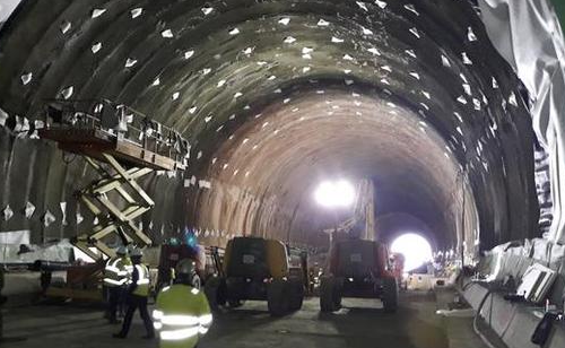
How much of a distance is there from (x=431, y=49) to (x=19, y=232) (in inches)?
417

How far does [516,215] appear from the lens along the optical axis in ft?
48.9

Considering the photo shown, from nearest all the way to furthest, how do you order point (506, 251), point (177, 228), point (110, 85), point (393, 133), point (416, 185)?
point (506, 251), point (110, 85), point (177, 228), point (393, 133), point (416, 185)

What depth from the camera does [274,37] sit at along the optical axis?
1926cm

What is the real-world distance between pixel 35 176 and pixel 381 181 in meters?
30.1

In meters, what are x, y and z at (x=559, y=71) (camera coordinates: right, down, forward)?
(3.05, -1.13, 7.65)

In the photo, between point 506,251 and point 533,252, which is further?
point 506,251

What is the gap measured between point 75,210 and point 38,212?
1.57 metres

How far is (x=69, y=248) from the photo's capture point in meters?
18.2

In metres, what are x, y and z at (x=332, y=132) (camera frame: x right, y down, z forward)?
(2.42, -1.99, 33.24)

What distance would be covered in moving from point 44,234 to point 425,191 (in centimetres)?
2792

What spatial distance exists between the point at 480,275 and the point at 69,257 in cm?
1094

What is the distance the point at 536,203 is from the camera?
12720mm

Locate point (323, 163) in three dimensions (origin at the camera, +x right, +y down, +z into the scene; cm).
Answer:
(235, -61, 3933)

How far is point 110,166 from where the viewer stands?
1960cm

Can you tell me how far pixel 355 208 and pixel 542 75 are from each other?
86.3ft

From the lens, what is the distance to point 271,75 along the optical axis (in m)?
23.2

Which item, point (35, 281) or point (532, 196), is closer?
point (532, 196)

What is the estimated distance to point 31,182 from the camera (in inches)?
657

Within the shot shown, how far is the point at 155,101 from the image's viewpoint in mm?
20143

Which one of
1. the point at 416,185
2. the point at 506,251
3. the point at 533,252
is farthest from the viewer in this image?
the point at 416,185

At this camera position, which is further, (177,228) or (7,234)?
(177,228)

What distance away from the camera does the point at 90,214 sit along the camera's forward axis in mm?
19399
